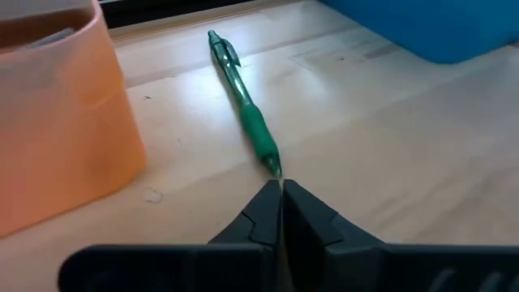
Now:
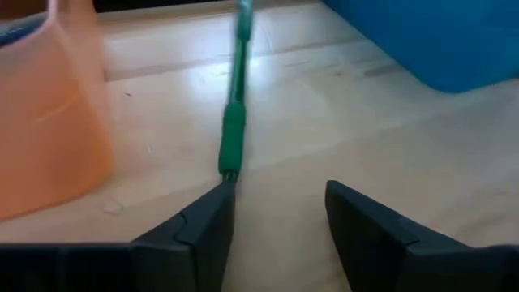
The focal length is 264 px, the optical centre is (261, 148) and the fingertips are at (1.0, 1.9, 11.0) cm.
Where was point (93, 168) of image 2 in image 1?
[130, 160]
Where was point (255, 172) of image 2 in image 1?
[282, 152]
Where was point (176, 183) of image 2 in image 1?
[205, 170]
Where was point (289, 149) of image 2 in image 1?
[308, 129]
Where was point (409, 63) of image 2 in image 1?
[404, 42]
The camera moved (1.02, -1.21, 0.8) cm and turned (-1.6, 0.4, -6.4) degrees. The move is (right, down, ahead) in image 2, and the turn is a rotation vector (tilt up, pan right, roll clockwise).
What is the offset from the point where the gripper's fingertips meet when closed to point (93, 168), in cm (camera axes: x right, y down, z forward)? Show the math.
Match in image 1: (130, 160)
Lens distortion: small
With the camera's turn undone = (130, 160) rotated by (1.6, -0.4, 6.4) degrees = (128, 138)
Shift in x = 128 − 93 = 35 px
Pixels from centre = 128 − 261 = -133 px
Depth = (focal length × move right − pixels from centre × move ahead) ÷ shift = (264 × 1.02 − (-133) × 0.8) ÷ 35 = (269.28 − (-106.4)) ÷ 35 = 375.68 ÷ 35 = 10.7 cm
Right of the camera = (x − centre x) × depth ÷ focal length = (93 − 261) × 10.7 ÷ 264 = -6.8 cm
Down from the camera = (y − centre y) × depth ÷ focal length = (168 − 148) × 10.7 ÷ 264 = 0.8 cm
Offset = (right, down, depth) − fingertips = (-6.8, 0.8, 10.7) − (1.0, 1.9, 11.0) = (-7.8, -1.1, -0.3) cm
Is that point where the fingertips would close? no
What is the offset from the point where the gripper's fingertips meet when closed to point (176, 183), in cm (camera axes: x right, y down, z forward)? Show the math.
Match in image 1: (205, 170)
Lens distortion: small
With the camera's turn undone = (205, 170) rotated by (1.6, -0.4, 6.4) degrees = (201, 156)
Shift in y = 156 − 183 = -27 px
Pixels from centre = 156 − 148 = 8 px
Depth = (focal length × move down − pixels from centre × move ahead) ÷ shift = (264 × (-1.21) − 8 × 0.8) ÷ (-27) = (-319.44 − 6.4) ÷ (-27) = -325.84 ÷ (-27) = 12.1 cm
Right of the camera = (x − centre x) × depth ÷ focal length = (176 − 261) × 12.1 ÷ 264 = -3.9 cm
Down from the camera = (y − centre y) × depth ÷ focal length = (183 − 148) × 12.1 ÷ 264 = 1.6 cm
Offset = (right, down, depth) − fingertips = (-3.9, 1.6, 12.1) − (1.0, 1.9, 11.0) = (-4.9, -0.3, 1.1) cm
Is that point where the fingertips would close? maybe
